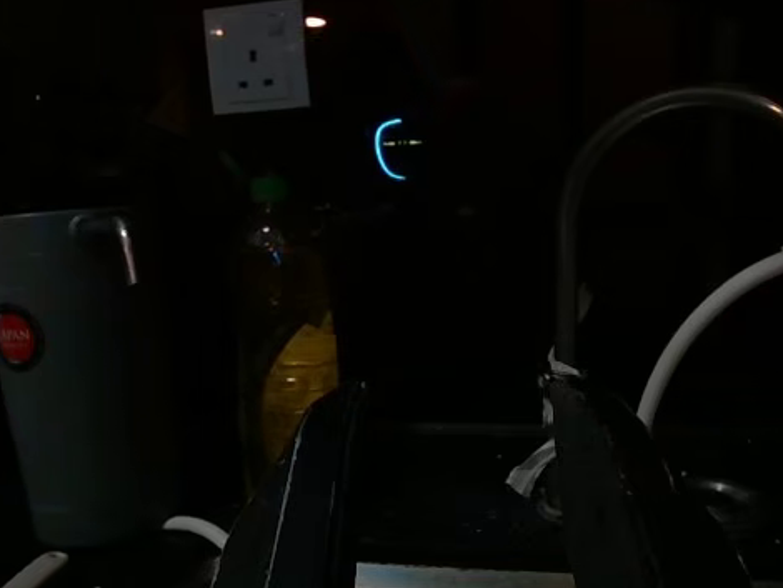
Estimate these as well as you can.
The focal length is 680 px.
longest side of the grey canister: 9.2 in
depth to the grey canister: 17.6 in
